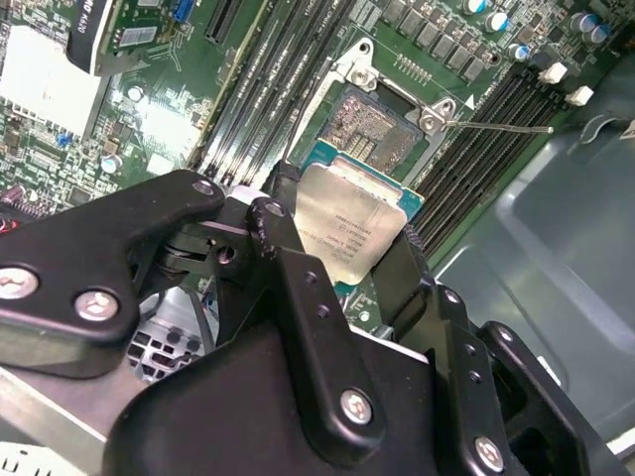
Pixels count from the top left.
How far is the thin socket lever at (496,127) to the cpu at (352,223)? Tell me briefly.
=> I get 12.7 cm.
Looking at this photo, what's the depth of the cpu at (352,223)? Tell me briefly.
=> Roughly 14.7 cm from the viewpoint.
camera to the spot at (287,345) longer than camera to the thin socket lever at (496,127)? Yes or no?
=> No
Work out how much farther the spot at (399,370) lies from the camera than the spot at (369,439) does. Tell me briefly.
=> By about 2.8 cm.
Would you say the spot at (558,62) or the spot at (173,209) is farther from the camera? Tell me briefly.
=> The more distant is the spot at (558,62).
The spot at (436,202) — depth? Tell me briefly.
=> Close to 24.3 cm.
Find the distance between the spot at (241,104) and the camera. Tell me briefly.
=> Approximately 21.5 cm.
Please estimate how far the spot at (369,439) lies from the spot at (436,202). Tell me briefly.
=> About 20.2 cm.
